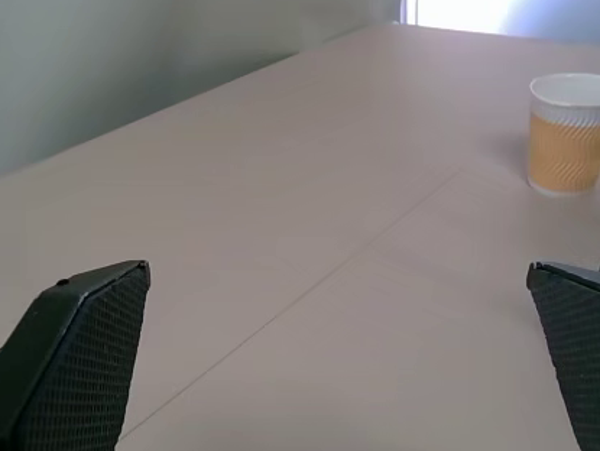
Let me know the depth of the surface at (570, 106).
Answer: 415 mm
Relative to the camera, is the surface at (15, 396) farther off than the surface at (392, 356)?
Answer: nope
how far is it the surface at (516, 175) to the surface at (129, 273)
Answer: 454 mm
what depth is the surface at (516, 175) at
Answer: 493 mm
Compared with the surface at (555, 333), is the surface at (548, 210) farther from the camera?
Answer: yep
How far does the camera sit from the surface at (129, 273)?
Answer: 95 mm
